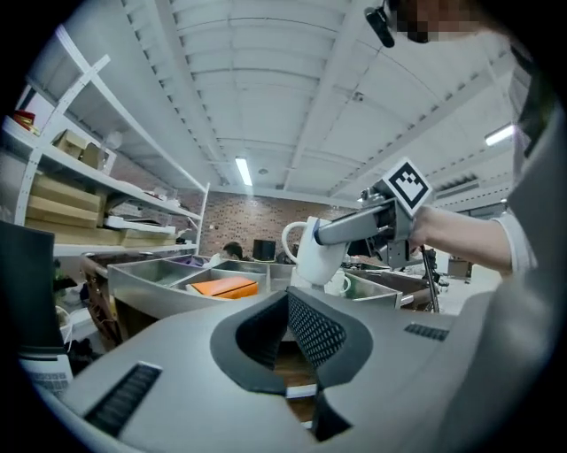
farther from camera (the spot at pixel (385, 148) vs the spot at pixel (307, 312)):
spot at pixel (385, 148)
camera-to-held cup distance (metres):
0.18
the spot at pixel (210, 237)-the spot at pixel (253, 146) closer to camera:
spot at pixel (253, 146)
